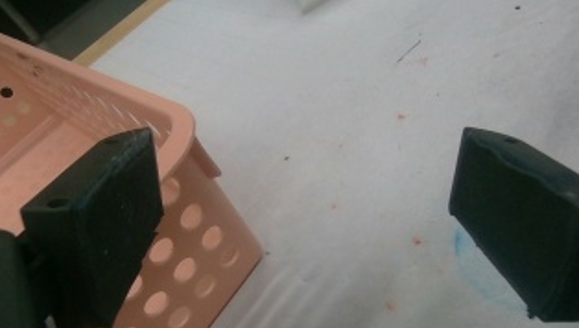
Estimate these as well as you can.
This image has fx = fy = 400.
- How far off is the spot at (x=107, y=11) from whoever took this picture? In cm, please.
- The z-distance from the camera to the spot at (x=107, y=11) is 157.8 cm.
- Guess how far the spot at (x=264, y=185) is from the lens. In cm, please.
- In this image, the depth of the spot at (x=264, y=185) is roughly 21.0 cm.
- For this image, determine the depth of the spot at (x=572, y=98). In cm, please.
- The range from the camera to the spot at (x=572, y=98) is 17.9 cm.
- How far is the spot at (x=312, y=323) from where the picture was taken? In cm, please.
- The z-distance from the camera to the spot at (x=312, y=323) is 15.5 cm.
- Could you estimate how far the spot at (x=563, y=21) is from the camera? In cm, please.
- Along the camera's viewing axis, the spot at (x=563, y=21) is 21.1 cm out.
- Depth comparison between the spot at (x=548, y=133) and the spot at (x=85, y=284): which is farther?
- Given the spot at (x=548, y=133) and the spot at (x=85, y=284), the farther one from the lens is the spot at (x=548, y=133).
